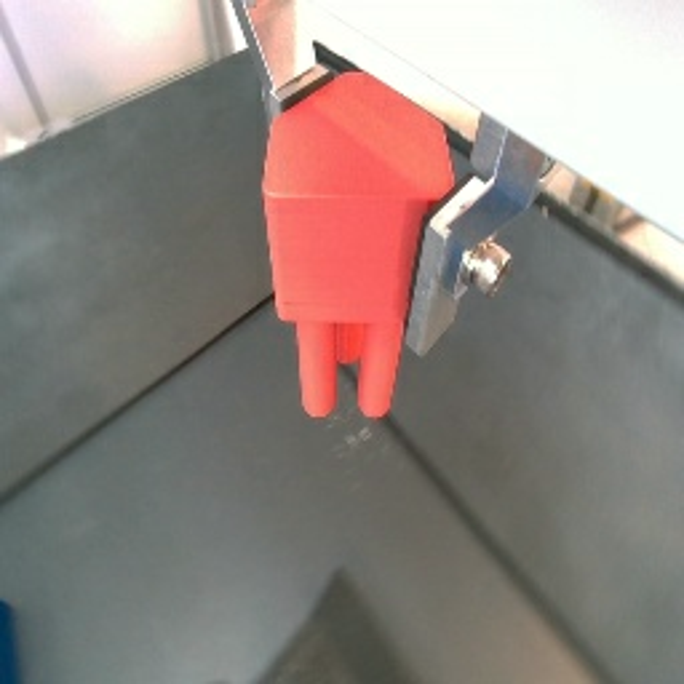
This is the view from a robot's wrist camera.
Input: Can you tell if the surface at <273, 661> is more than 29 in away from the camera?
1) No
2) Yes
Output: 1)
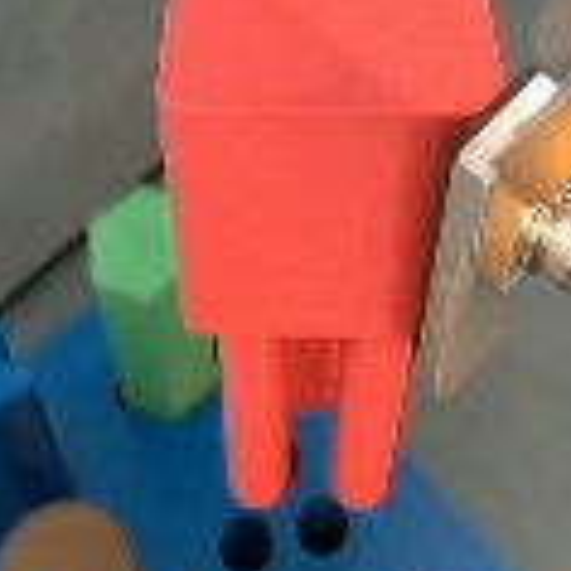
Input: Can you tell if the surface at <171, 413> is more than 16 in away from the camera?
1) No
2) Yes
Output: 1)
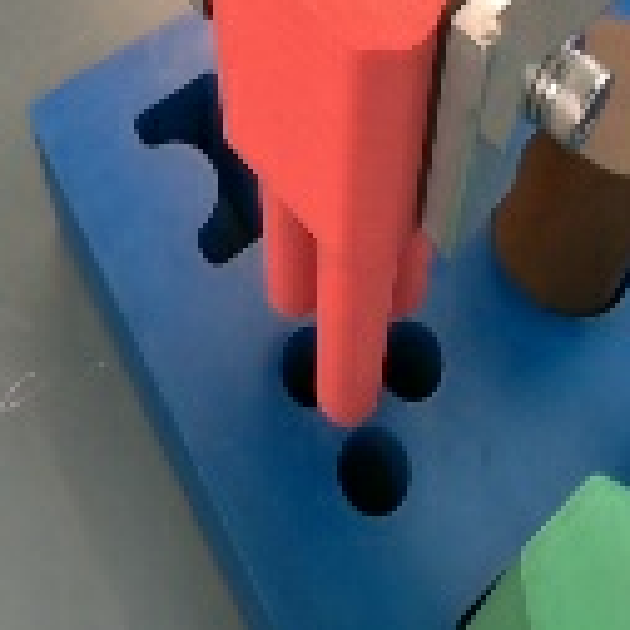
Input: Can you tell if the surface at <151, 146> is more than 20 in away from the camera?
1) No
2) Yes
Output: 1)
